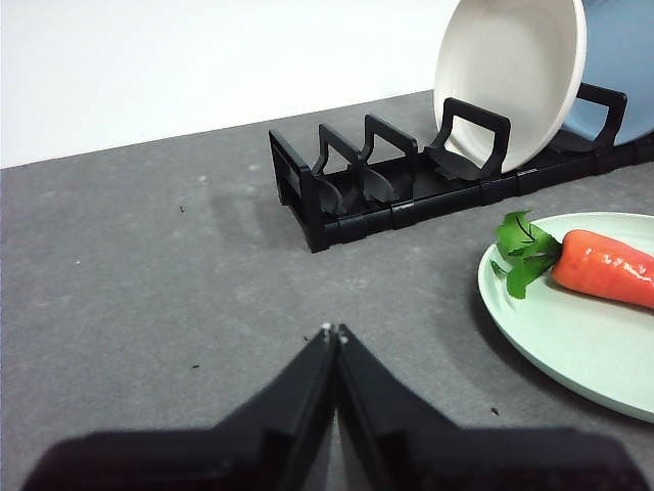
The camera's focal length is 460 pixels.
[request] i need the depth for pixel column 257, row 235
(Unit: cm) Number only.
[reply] 43.6
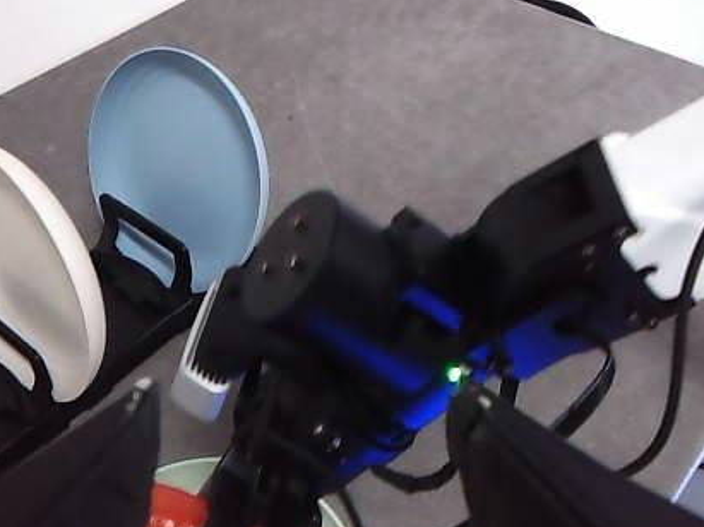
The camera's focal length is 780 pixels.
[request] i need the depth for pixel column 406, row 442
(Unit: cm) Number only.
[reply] 35.3
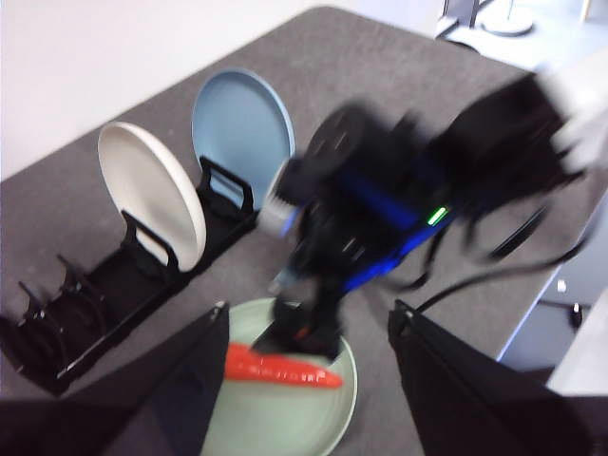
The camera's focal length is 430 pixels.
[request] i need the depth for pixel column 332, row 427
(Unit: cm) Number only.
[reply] 45.7
